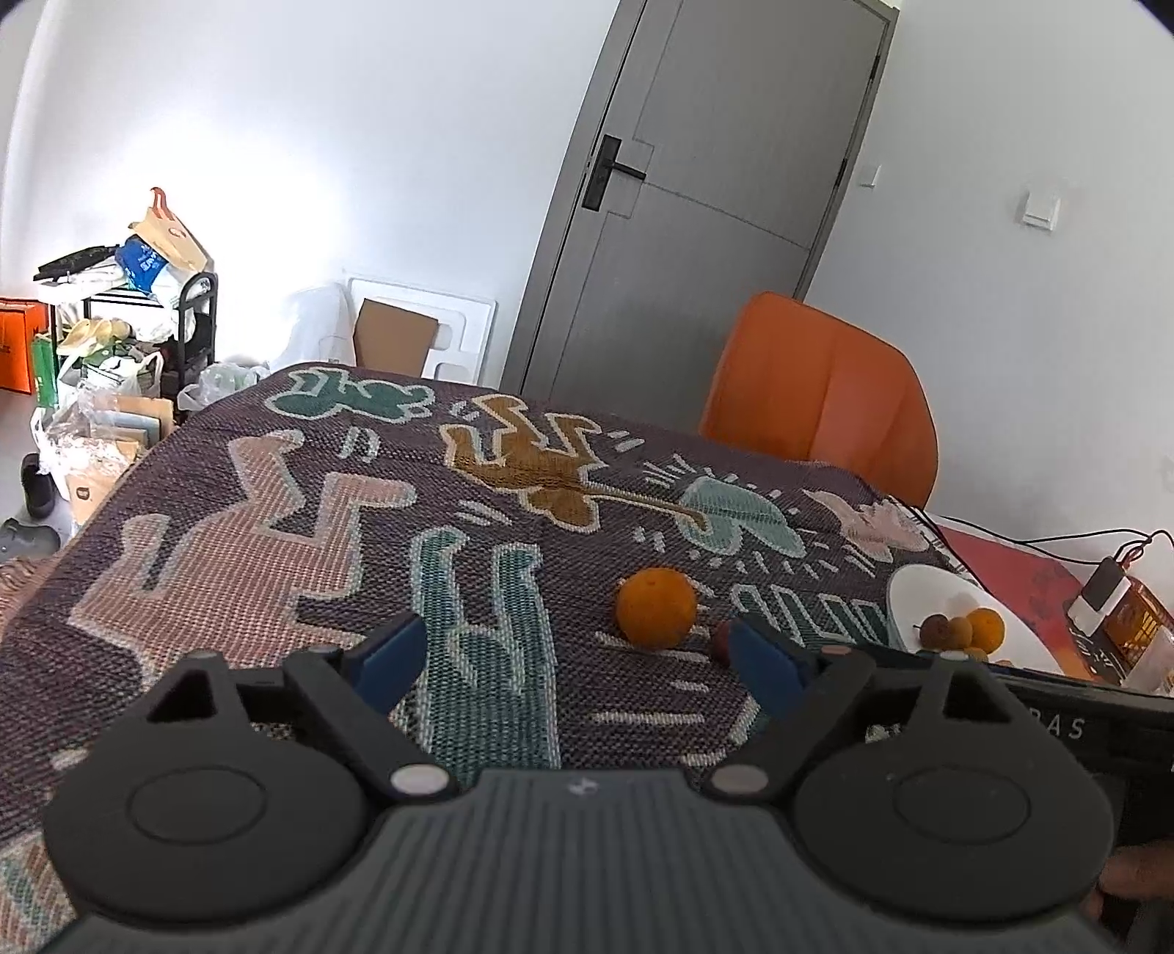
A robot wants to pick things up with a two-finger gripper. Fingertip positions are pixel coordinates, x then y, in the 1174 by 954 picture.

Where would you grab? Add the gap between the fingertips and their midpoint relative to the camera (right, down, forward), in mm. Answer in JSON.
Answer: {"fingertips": [[597, 593], [704, 647]], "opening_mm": 62, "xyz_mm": [34, 66, 271]}

